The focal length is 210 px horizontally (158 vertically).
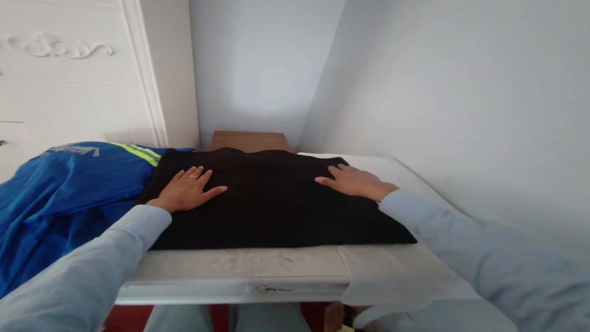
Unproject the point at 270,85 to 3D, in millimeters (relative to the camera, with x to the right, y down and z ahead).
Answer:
(-147, -661, 1175)

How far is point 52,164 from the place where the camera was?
331 mm

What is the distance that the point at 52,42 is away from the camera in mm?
361

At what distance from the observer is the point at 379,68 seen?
81.5 cm

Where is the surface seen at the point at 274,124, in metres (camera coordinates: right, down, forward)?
(-0.143, -0.387, 1.395)

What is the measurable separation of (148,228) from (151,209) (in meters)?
0.039

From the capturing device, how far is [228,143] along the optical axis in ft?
3.469

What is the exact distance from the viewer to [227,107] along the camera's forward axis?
120.7cm

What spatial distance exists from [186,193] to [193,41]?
3.629 ft

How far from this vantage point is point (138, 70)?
47.3 centimetres

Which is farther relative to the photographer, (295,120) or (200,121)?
(295,120)

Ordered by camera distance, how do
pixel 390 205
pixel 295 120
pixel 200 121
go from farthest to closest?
pixel 295 120 > pixel 200 121 > pixel 390 205

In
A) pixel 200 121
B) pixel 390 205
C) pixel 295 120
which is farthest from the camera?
pixel 295 120

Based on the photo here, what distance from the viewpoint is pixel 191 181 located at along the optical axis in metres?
0.438

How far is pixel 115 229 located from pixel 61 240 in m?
0.097

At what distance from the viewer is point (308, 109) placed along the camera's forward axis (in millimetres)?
1400

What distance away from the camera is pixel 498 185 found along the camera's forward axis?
2.034ft

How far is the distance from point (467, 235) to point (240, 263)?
12.22 inches

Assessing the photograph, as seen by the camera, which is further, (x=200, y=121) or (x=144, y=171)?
(x=200, y=121)

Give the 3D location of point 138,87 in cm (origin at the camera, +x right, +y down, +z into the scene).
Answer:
(-48.1, -31.9, 51.2)

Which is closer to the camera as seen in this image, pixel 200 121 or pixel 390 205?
pixel 390 205

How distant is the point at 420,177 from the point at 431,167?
0.053m

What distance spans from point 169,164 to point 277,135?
0.893 meters
